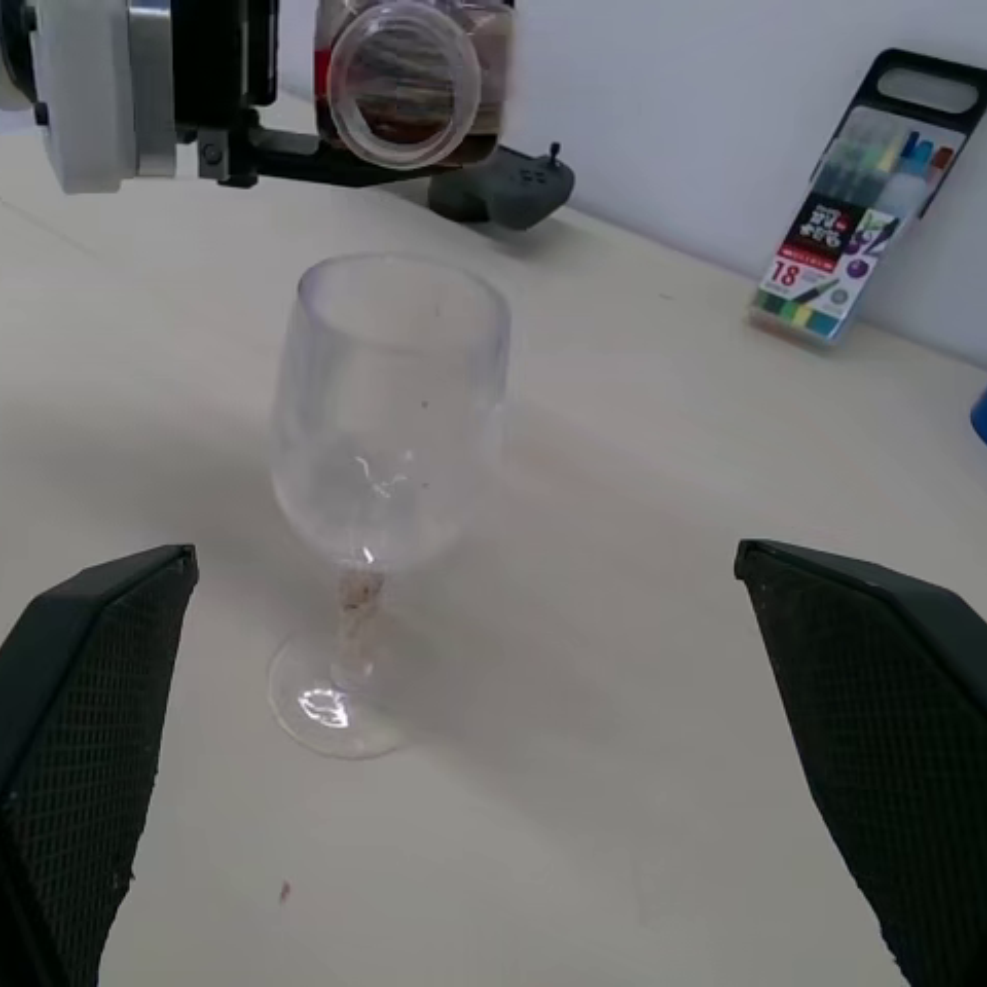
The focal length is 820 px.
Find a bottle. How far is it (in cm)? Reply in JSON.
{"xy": [412, 72], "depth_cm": 21.3}
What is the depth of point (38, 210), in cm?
60.9
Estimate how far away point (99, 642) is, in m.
0.074
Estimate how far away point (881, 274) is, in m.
0.614
